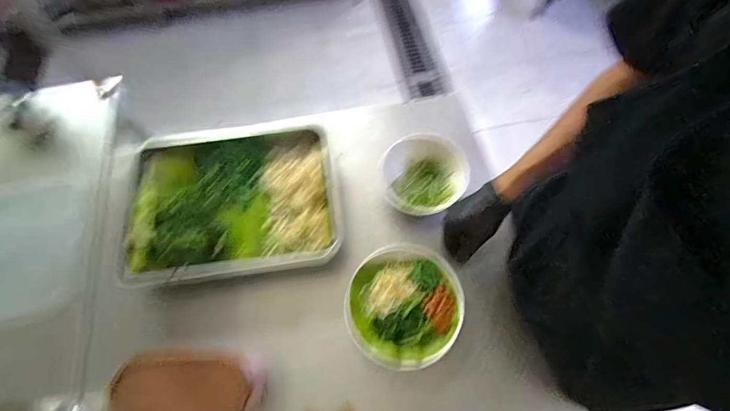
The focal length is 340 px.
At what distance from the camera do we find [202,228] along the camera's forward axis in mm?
635

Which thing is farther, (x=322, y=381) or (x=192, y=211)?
(x=192, y=211)

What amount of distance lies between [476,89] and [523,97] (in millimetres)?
311

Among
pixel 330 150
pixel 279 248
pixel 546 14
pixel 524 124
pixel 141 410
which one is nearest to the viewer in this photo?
pixel 141 410

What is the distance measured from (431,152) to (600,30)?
1.966 m

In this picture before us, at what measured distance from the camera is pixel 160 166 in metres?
0.661

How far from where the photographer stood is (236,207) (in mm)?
676

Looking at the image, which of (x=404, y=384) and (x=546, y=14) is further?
(x=546, y=14)

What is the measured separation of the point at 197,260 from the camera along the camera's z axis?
61.3cm

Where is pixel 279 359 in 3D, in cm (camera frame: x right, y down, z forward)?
(-15.0, 26.9, 60.3)

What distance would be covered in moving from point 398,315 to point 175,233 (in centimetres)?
42.6

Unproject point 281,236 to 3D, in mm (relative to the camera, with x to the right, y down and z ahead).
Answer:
(-159, 58, 654)

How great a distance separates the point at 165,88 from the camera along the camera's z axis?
173.3 cm

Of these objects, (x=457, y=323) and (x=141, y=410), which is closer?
(x=141, y=410)

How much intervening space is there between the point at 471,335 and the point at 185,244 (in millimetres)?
536

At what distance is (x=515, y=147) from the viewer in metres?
1.771

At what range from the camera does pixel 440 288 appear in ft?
1.970

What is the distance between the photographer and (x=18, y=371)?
590 mm

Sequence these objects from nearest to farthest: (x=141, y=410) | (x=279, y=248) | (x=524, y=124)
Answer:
(x=141, y=410)
(x=279, y=248)
(x=524, y=124)

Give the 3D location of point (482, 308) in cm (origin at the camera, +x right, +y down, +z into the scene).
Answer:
(21.4, 18.6, 62.5)

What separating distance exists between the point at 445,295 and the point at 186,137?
0.591 metres

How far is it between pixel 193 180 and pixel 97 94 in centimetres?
39.1

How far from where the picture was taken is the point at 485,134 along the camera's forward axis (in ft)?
5.643
